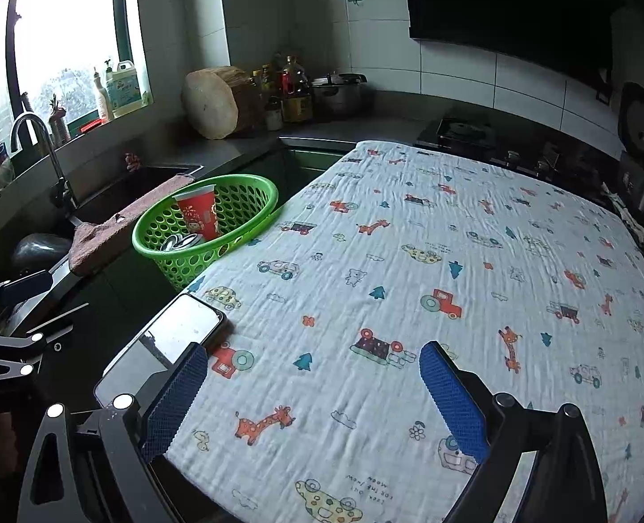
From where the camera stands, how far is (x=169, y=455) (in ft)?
0.505

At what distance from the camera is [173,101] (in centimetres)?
91.0

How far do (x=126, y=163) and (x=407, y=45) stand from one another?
1249mm

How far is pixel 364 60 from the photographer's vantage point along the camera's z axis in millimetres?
989

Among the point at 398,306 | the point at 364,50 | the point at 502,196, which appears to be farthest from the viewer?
the point at 364,50

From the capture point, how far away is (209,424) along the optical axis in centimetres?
18.0

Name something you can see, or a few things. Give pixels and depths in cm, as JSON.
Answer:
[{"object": "phone", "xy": [165, 348], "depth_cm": 22.7}, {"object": "patterned tablecloth", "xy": [446, 255], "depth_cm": 31.9}]

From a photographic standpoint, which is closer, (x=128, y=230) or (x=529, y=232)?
(x=529, y=232)

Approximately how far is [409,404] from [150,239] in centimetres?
48.8

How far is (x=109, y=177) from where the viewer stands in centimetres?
77.0

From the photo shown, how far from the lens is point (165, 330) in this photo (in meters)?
0.243

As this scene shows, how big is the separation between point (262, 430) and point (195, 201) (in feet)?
1.362

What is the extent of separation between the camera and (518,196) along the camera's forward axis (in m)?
0.448

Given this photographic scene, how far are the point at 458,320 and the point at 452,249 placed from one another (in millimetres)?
116

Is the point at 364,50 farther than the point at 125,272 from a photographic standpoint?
Yes

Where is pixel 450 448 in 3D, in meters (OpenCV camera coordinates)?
(0.098, 0.139, 0.153)

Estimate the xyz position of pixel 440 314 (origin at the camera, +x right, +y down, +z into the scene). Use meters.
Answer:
(0.119, 0.052, 0.253)

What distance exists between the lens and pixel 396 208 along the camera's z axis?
41.1cm
